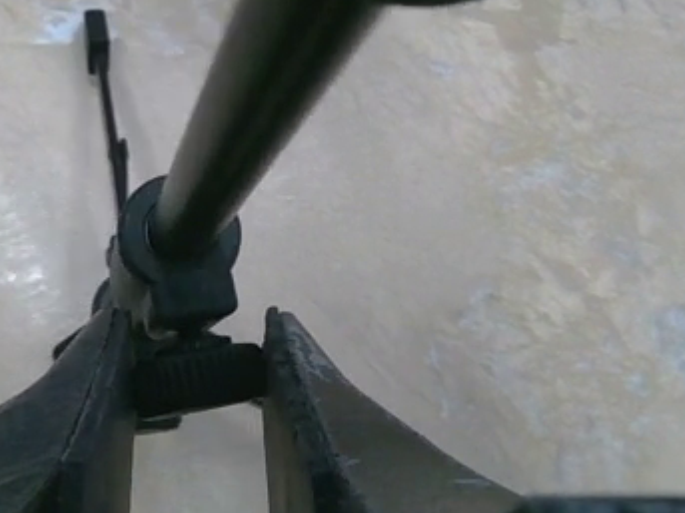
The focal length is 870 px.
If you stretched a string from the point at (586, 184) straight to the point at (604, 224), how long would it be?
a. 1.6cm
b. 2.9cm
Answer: a
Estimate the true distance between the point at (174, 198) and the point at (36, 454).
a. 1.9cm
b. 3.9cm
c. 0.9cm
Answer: b
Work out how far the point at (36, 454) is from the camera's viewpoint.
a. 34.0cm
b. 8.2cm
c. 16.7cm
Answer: b
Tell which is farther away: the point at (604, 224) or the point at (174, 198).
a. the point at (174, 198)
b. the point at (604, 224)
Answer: b
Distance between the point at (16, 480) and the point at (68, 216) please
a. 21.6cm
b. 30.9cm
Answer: a
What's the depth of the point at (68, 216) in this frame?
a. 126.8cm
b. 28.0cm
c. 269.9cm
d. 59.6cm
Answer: b
